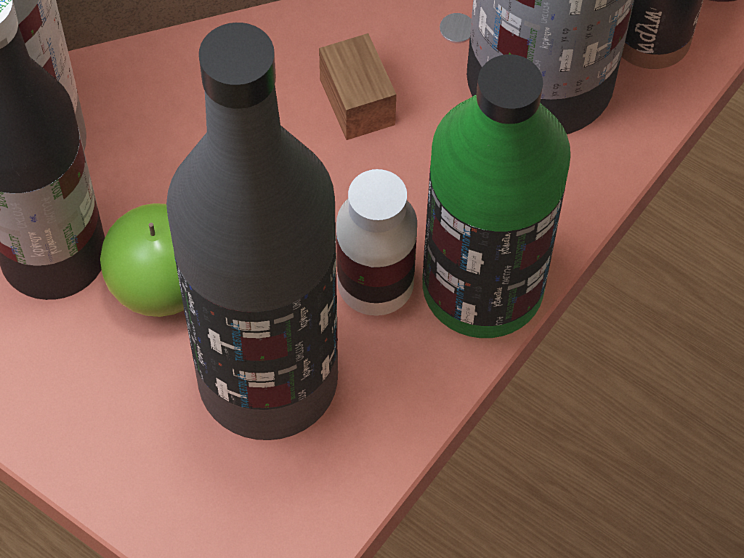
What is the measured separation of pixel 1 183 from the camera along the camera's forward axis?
2.961 ft

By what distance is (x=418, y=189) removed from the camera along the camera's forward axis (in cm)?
104.7

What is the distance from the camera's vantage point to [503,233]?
0.900 metres

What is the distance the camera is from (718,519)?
5.901ft

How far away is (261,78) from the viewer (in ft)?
2.366

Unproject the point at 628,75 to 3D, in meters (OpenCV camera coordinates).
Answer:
(0.152, -0.121, 1.085)

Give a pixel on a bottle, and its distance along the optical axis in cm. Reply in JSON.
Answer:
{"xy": [376, 244], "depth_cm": 94.5}

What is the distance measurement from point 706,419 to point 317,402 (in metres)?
0.965

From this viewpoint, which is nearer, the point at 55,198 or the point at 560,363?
the point at 55,198

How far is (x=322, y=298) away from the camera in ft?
2.840

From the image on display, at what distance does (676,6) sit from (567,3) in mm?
109

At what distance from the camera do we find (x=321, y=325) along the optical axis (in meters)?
0.889

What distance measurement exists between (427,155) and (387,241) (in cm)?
12.6

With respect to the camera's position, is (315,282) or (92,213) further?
(92,213)

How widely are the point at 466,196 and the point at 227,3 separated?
281 millimetres

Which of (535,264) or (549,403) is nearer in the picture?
(535,264)

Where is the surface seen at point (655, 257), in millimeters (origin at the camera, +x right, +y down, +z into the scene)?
(299, -23, 1936)

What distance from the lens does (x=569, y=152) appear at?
89.5 cm
